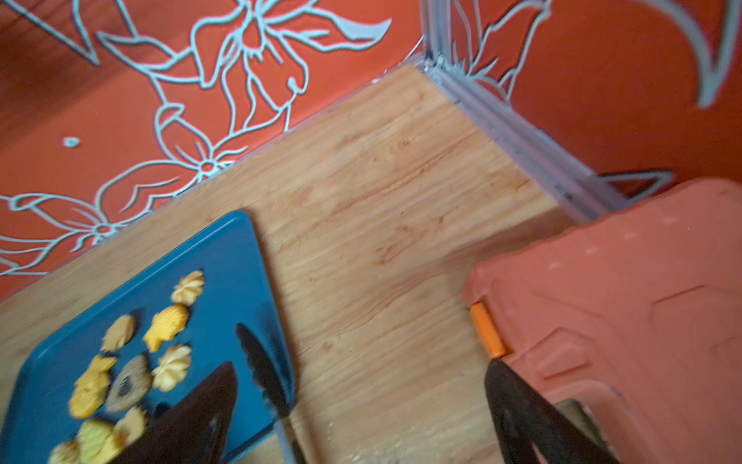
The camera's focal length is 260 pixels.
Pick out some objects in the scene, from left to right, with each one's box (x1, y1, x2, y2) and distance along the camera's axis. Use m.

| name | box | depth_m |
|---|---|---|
| blue tray | [0, 211, 295, 464] | 0.324 |
| yellow cookie | [69, 355, 117, 419] | 0.300 |
| yellow cookie | [101, 314, 136, 351] | 0.327 |
| brown cookie | [105, 355, 152, 413] | 0.297 |
| yellow cookie | [113, 407, 147, 446] | 0.272 |
| yellow cookie | [143, 304, 189, 353] | 0.311 |
| yellow cookie | [152, 345, 192, 392] | 0.289 |
| yellow cookie | [171, 270, 205, 306] | 0.334 |

